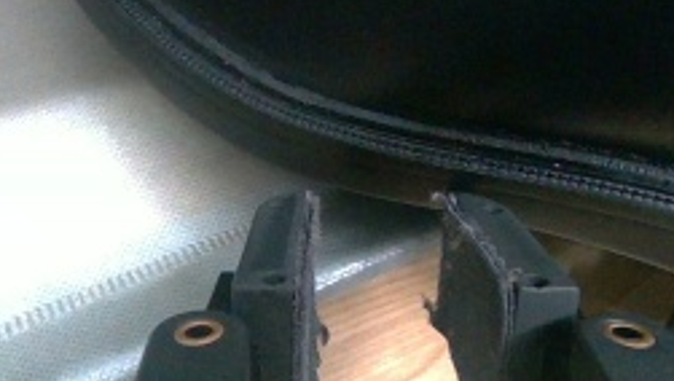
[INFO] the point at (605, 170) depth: 9 cm
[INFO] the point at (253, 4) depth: 11 cm
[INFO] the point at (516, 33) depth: 10 cm
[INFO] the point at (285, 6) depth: 12 cm
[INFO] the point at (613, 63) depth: 8 cm
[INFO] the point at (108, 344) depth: 13 cm
